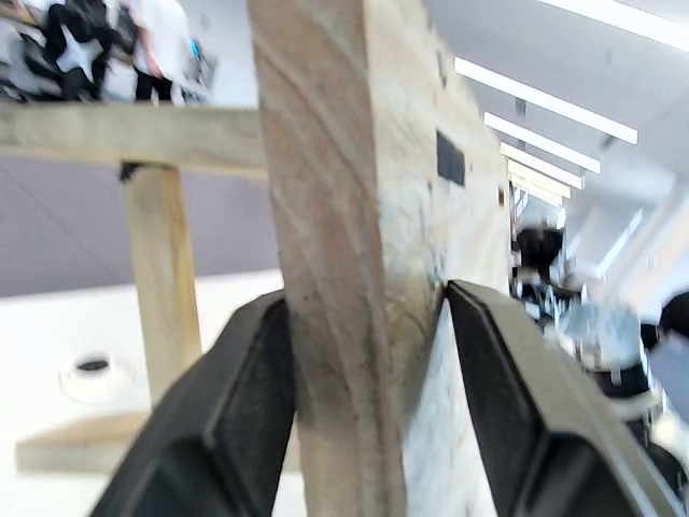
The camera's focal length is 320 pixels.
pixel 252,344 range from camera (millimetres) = 65
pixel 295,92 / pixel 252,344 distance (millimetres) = 55
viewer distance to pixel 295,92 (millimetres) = 71
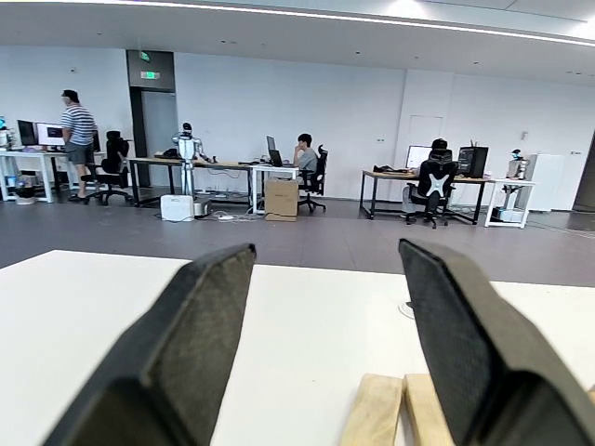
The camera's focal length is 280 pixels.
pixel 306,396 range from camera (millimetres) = 269
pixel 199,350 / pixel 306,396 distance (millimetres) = 242
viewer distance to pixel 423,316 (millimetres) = 81
